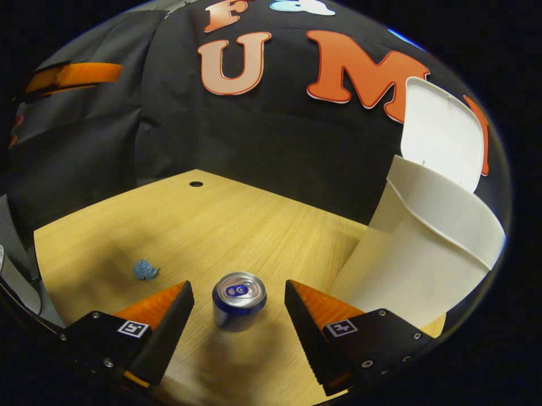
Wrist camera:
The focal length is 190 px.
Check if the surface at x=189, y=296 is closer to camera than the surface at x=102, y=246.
Yep
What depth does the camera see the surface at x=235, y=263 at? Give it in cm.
30.7
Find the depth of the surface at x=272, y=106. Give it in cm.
45.6
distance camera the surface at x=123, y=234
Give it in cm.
28.6
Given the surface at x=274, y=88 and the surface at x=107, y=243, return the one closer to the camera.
surface at x=107, y=243
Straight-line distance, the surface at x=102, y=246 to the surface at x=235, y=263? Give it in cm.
28.3
